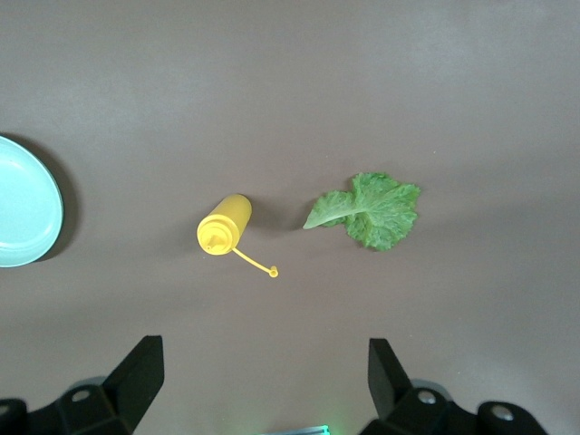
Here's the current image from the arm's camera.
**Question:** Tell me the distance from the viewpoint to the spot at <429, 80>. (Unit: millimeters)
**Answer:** 483

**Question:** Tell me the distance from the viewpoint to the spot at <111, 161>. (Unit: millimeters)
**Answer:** 507

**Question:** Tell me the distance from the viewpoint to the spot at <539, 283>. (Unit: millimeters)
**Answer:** 566

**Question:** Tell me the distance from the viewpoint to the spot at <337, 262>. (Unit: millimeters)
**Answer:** 553

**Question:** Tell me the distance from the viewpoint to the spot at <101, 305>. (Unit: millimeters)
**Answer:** 568

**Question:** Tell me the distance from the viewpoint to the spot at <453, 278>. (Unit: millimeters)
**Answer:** 563

